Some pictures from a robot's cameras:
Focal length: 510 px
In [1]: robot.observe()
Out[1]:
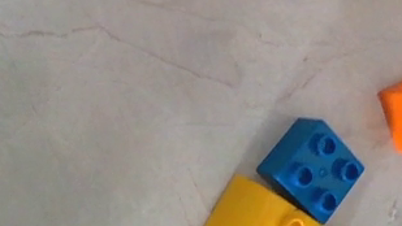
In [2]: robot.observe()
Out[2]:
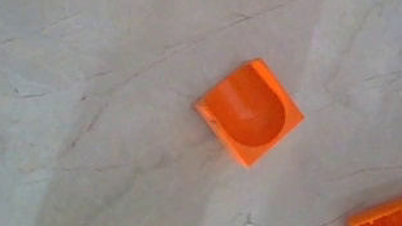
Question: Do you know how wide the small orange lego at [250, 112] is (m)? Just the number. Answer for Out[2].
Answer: 0.033

